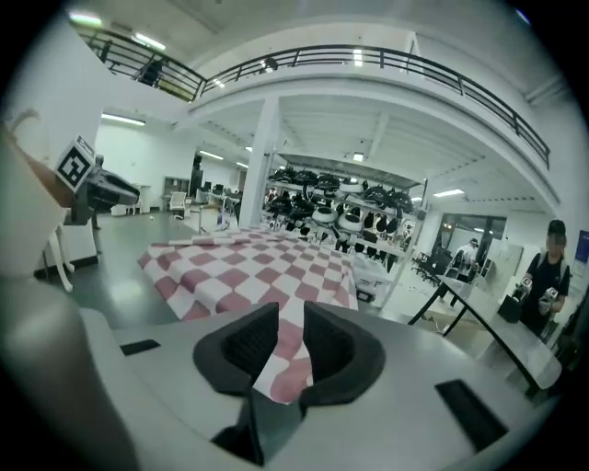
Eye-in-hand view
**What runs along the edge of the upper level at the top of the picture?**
It is a dark railing along a balcony.

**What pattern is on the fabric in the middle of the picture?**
It has a checkered pattern of reddish-pink and white squares.

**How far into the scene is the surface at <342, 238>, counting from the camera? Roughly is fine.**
about 1.5 meters

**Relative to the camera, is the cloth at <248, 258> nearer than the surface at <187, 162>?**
yes

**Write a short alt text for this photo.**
Fisheye view from a gripper in a large white workshop, with racks of equipment and people working in the background.

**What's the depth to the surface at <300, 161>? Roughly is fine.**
about 2.0 meters

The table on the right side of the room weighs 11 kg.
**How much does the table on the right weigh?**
11 kg

